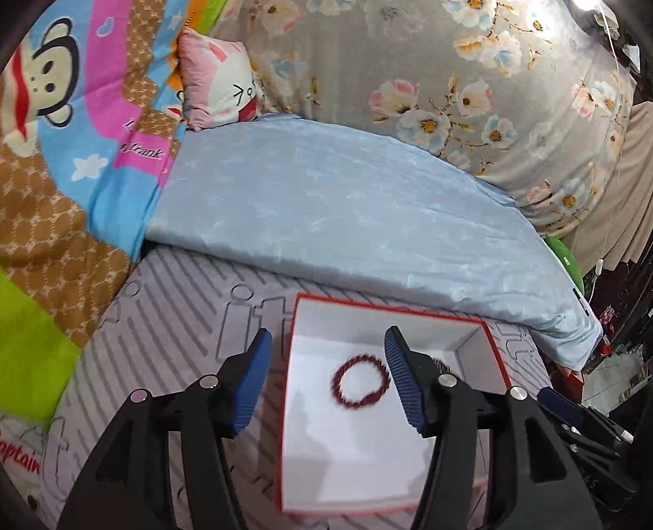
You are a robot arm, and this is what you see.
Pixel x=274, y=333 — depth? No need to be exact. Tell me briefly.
26 centimetres or so.
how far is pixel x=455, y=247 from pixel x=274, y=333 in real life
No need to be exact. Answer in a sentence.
That's roughly 37 centimetres.
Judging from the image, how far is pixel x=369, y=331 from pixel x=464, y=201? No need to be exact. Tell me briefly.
Close to 67 centimetres.
